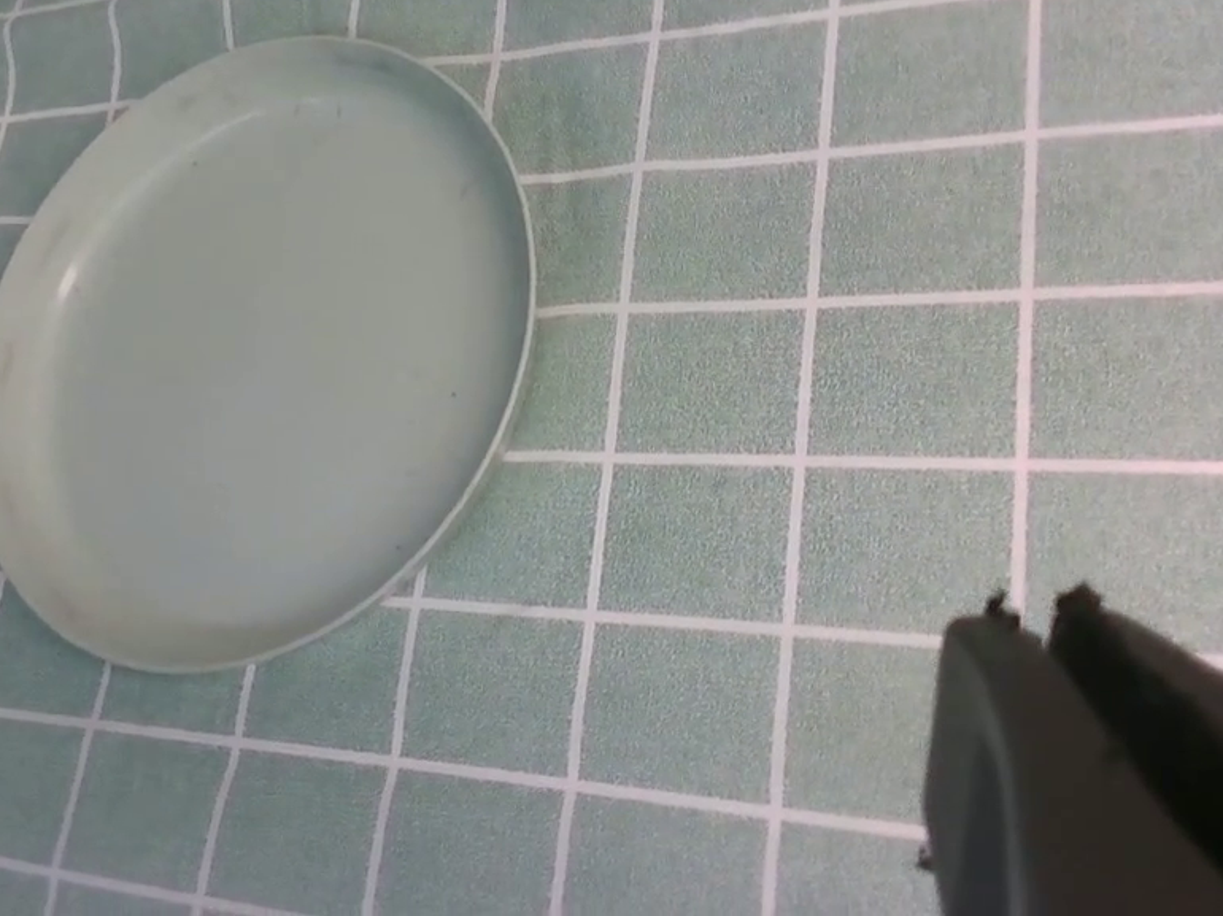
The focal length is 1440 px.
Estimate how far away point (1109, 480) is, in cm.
30.8
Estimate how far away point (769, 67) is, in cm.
37.9
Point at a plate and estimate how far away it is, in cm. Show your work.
Position in the image: (258, 337)
Edge pixels: (103, 657), (404, 55)
Size in the image = √((404 - 103)² + (657 - 55)²) = 673 px
Real size ≈ 19.0 cm
Distance = focal length · real size / size in the image = 1440 · 19.0 / 673 = 40.7 cm
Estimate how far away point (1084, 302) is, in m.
0.32
